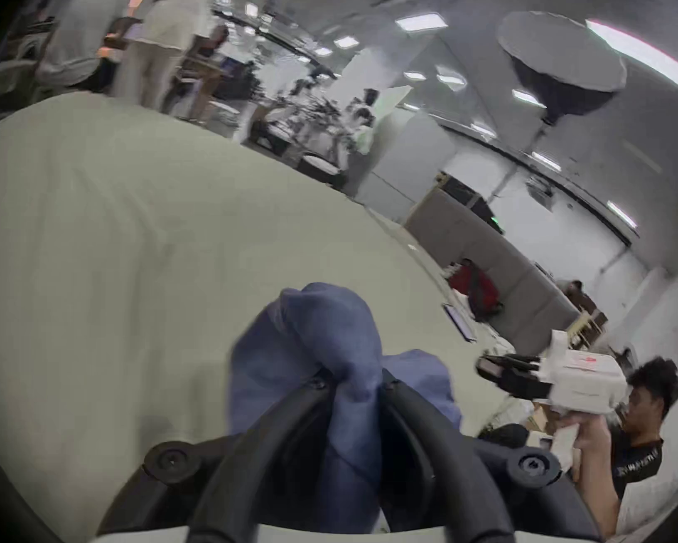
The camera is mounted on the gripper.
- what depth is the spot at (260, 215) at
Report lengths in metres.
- 0.490m
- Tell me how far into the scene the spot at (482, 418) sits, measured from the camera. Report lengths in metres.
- 0.367m
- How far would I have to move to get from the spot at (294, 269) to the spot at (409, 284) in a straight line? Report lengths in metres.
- 0.420m
